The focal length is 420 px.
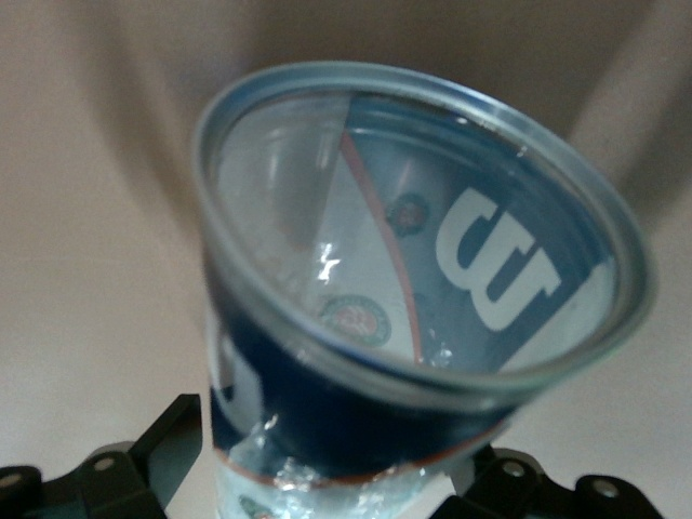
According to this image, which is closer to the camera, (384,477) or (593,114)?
(593,114)

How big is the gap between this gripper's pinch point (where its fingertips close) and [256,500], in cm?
4.4

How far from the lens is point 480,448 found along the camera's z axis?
0.392 ft

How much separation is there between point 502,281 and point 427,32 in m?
0.08

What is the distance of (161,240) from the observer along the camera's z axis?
0.465 ft

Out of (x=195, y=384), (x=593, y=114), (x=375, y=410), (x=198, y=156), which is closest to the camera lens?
(x=593, y=114)

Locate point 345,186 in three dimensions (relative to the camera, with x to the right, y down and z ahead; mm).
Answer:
(-1, -21, 116)

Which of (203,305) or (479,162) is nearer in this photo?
(479,162)

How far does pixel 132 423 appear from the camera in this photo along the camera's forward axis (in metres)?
0.28

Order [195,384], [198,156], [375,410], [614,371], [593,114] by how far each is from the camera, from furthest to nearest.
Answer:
[195,384]
[614,371]
[375,410]
[198,156]
[593,114]

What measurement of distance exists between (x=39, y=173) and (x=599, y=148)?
157 millimetres

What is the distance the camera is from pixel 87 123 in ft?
0.37

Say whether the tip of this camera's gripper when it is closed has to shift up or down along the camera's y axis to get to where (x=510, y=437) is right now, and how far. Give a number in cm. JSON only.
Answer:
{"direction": "down", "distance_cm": 3.0}

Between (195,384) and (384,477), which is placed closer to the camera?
(384,477)

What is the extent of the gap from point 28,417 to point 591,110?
1.225ft

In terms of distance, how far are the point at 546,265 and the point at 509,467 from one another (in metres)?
0.06

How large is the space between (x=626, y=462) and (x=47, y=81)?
301 millimetres

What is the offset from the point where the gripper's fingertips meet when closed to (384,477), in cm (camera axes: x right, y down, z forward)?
(2.3, 1.6, -1.2)

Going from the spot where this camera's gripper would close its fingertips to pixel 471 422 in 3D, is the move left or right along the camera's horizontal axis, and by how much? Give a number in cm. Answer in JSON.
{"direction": "right", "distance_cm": 5.2}

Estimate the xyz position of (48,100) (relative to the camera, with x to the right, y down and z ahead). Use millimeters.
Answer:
(-78, -43, 108)

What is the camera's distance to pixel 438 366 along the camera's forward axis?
0.534ft

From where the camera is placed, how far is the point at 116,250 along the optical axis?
148 millimetres

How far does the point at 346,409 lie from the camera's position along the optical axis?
14.2 centimetres

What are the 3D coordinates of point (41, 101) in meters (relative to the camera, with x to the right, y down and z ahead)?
(-0.080, -0.042, 0.108)

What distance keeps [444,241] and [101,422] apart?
0.903 ft

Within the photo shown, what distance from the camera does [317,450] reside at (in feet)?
0.48

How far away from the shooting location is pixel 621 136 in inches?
3.81
